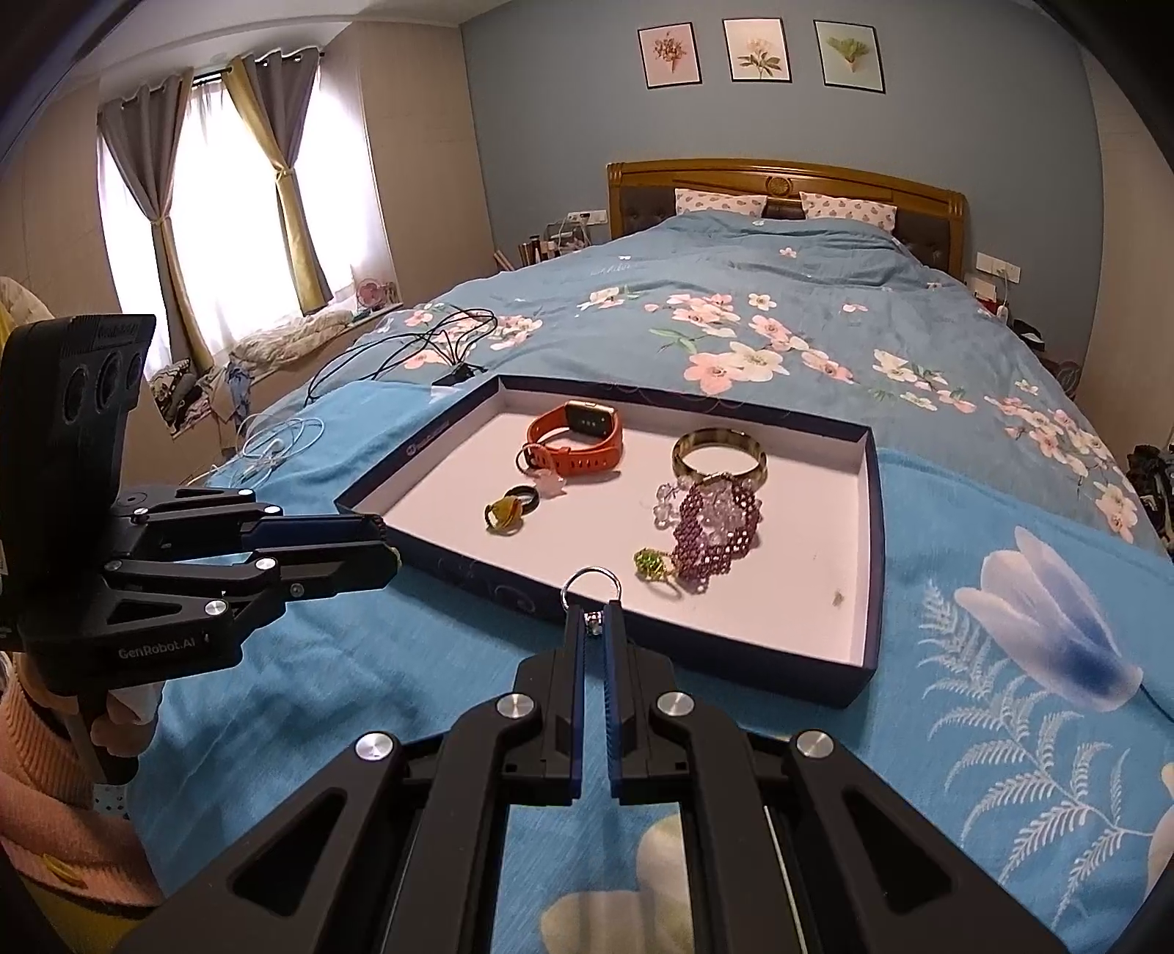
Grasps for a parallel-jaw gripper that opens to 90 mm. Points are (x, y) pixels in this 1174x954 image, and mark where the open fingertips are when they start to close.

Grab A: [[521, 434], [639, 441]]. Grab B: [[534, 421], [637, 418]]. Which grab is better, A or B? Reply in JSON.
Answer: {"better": "A", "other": "slips"}

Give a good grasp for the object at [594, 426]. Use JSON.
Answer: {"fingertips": [[510, 461], [639, 440]]}

